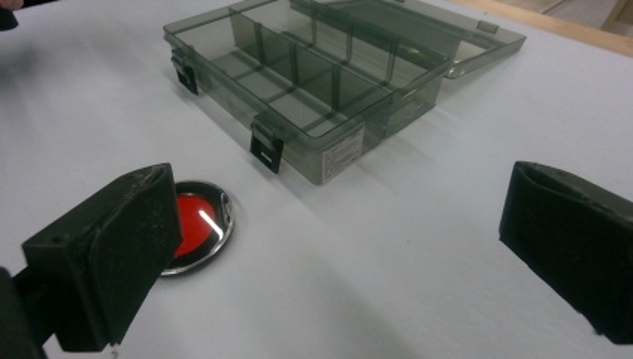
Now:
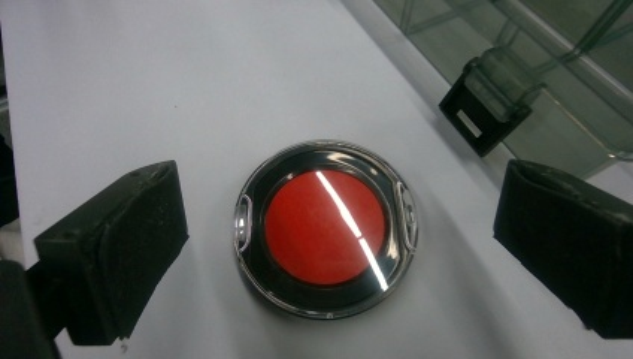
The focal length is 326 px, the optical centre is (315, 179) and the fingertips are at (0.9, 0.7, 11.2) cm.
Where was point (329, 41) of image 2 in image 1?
[188, 128]
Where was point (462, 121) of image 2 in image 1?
[262, 157]
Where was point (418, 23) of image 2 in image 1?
[242, 110]
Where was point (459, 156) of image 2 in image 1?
[266, 177]
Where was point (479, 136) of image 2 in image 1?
[271, 162]
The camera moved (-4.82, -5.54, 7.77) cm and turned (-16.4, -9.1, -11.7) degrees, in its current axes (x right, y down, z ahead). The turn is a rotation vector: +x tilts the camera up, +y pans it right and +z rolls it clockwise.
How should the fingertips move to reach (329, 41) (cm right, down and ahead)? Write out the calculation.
In image 1: (188, 128)
Lens distortion: small
Without the rotation = (188, 128) rotated by (16.4, 9.1, 11.7) degrees = (258, 9)
Shift in x = 258 - 329 = -71 px
Pixels from centre = 258 - 315 = -57 px
Depth = (focal length * move right - pixels from centre * move ahead) / shift = (326 * (-4.82) - (-57) * 7.77) / (-71) = (-1571.32 - (-442.89)) / (-71) = -1128.43 / (-71) = 15.9 cm
Right of the camera = (x - centre x) * depth / focal length = (329 - 315) * 15.9 / 326 = 0.7 cm
Down from the camera = (y - centre y) * depth / focal length = (41 - 179) * 15.9 / 326 = -6.7 cm
From the fingertips = (right, down, depth) - fingertips = (0.7, -6.7, 15.9) - (0.9, 0.7, 11.2) = (-0.2, -7.4, 4.7) cm
Between the fingers? no
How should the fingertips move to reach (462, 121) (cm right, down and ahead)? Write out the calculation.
In image 1: (262, 157)
Lens distortion: small
Without the rotation = (262, 157) rotated by (16.4, 9.1, 11.7) degrees = (328, 54)
Shift in x = 328 - 462 = -134 px
Pixels from centre = 328 - 315 = 13 px
Depth = (focal length * move right - pixels from centre * move ahead) / shift = (326 * (-4.82) - 13 * 7.77) / (-134) = (-1571.32 - 101.01) / (-134) = -1672.33 / (-134) = 12.5 cm
Right of the camera = (x - centre x) * depth / focal length = (462 - 315) * 12.5 / 326 = 5.6 cm
Down from the camera = (y - centre y) * depth / focal length = (121 - 179) * 12.5 / 326 = -2.2 cm
From the fingertips = (right, down, depth) - fingertips = (5.6, -2.2, 12.5) - (0.9, 0.7, 11.2) = (4.7, -2.9, 1.3) cm
Between the fingers? no
